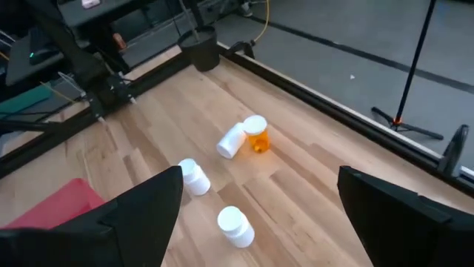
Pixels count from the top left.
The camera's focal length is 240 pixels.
[request] Is the white cap near (255, 124) on the gripper's line, within 0.05 metres? Answer yes or no.
[reply] No
[request] Depth to the white cap near (255, 124), please. Report lengths in meters.
[reply] 0.449 metres
